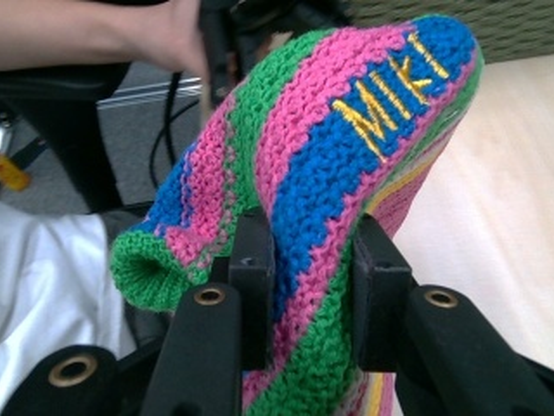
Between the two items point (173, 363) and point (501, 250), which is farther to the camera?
point (501, 250)

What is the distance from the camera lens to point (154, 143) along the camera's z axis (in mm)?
1173

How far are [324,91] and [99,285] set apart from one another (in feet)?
1.08

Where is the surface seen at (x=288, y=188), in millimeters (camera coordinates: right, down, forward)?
(3, -5, 88)

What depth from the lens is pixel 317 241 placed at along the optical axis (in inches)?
3.33

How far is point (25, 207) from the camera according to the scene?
1102mm

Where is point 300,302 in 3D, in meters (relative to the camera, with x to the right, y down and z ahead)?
(0.005, 0.021, 0.084)

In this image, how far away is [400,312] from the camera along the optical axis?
75 millimetres

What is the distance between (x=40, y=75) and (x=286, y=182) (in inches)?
14.28

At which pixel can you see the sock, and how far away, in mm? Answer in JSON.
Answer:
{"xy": [315, 182], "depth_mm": 86}

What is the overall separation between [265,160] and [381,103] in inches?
1.20

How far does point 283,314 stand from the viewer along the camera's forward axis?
86mm

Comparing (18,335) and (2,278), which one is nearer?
(18,335)

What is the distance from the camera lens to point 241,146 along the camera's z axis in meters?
0.12

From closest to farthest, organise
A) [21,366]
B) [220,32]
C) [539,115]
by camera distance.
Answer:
1. [220,32]
2. [21,366]
3. [539,115]

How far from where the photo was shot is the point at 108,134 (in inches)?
47.44

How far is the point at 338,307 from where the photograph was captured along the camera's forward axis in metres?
0.08

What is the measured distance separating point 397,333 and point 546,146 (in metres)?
0.33
